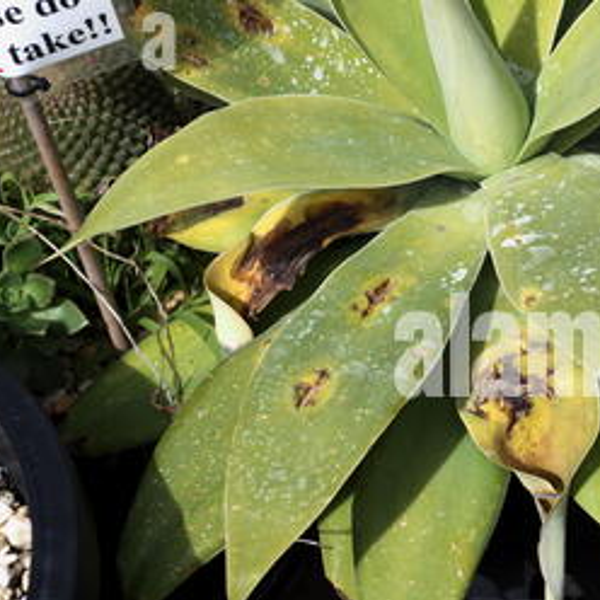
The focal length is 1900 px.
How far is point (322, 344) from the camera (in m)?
0.977
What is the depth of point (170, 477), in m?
1.036
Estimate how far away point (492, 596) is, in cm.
110.3
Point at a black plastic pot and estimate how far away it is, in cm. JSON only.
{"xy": [589, 584], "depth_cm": 111.4}
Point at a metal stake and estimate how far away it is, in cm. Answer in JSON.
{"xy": [66, 199], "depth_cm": 106.9}
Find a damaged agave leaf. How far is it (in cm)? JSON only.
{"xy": [342, 378], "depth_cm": 96.8}
